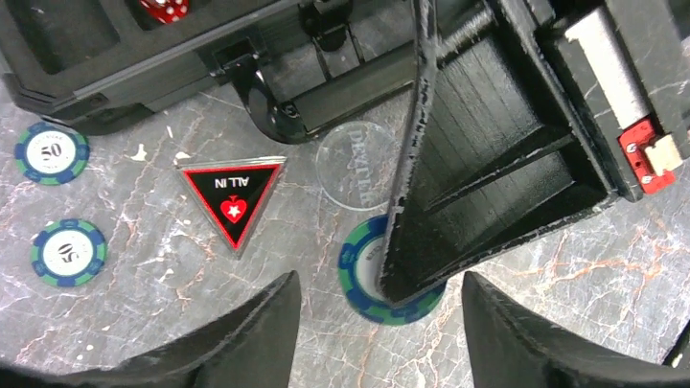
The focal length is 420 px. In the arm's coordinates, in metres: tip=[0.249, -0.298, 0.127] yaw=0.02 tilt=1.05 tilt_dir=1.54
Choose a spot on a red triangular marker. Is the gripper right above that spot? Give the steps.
Red triangular marker: pixel (232, 186)
Spot straight below the gripper: (381, 283)
Gap right in the image: about -0.083 m
Gap up in the image: about 0.064 m
Image right, in the arm's axes = (cos(yaw), sin(yaw)) = (cos(0.02), sin(0.02)) = (1.000, 0.020)
Image up, in the arm's axes = (-sin(yaw), cos(yaw)) = (-0.020, 1.000)
Move = gap right * image right + gap up * image up = -0.083 * (1.000, 0.020) + 0.064 * (-0.020, 1.000) = (-0.084, 0.062) m
Target = tip + move = (0.249, -0.298) + (-0.084, 0.062) = (0.165, -0.236) m
Distance to move = sqrt((-0.084)^2 + 0.062^2) = 0.104 m
Lined up (within 0.02 m)? 0.104 >= 0.02, so no
